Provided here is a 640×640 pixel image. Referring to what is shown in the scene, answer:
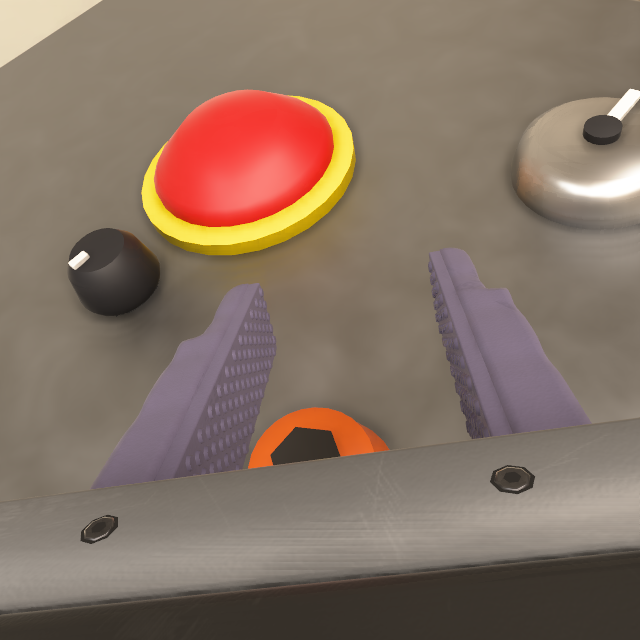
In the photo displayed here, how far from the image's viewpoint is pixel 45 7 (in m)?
0.667

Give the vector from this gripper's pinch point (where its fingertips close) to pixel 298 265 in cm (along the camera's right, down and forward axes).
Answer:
(-2.3, -2.8, 17.7)

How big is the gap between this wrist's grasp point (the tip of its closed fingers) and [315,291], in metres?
0.163

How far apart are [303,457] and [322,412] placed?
0.025m

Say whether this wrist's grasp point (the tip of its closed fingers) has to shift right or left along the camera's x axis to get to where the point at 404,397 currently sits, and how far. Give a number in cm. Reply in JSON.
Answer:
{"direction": "right", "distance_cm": 3.3}

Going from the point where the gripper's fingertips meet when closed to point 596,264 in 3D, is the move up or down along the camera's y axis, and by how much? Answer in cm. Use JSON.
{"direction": "up", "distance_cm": 2.4}

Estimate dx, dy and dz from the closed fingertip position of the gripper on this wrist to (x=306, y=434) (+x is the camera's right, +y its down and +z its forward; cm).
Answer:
(-1.5, 5.5, 6.5)

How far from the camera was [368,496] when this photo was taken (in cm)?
6.8

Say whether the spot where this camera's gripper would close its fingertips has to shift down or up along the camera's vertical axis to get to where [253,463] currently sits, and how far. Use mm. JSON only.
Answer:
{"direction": "down", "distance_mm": 68}

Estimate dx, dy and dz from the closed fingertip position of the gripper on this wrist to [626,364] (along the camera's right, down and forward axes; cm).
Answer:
(13.8, 2.7, 9.5)

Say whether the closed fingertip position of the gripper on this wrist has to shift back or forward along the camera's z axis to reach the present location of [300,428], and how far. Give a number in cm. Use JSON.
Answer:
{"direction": "forward", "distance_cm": 6.7}

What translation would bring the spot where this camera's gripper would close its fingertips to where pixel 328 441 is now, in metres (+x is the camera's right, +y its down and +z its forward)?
(-0.006, 0.057, 0.061)

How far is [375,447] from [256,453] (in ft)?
0.171

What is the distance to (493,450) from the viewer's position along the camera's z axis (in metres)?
0.071

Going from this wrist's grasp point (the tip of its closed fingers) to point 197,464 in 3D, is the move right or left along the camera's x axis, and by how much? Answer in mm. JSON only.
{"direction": "left", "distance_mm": 32}

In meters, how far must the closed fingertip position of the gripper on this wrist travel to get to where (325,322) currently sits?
0.147

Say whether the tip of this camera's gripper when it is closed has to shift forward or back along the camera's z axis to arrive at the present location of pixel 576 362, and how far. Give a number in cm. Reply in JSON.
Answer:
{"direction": "forward", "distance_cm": 10.1}

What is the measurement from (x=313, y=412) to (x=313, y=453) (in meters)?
0.023

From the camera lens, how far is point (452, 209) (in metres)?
0.362

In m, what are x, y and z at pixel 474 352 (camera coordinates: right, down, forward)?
(0.031, 0.006, 0.116)
